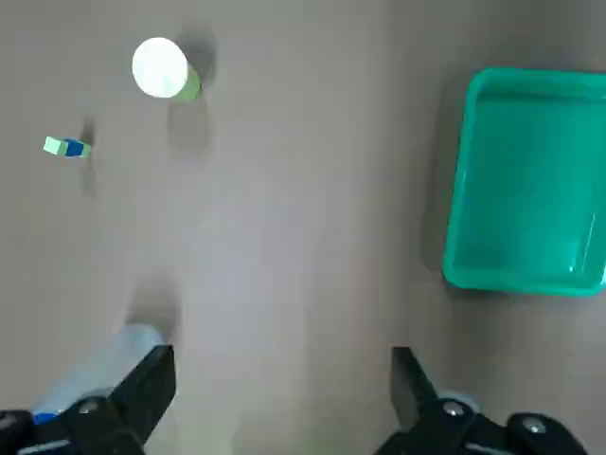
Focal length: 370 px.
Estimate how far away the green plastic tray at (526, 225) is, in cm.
55.1
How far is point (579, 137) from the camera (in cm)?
56.2
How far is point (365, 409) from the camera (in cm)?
65.3
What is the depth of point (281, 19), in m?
0.549
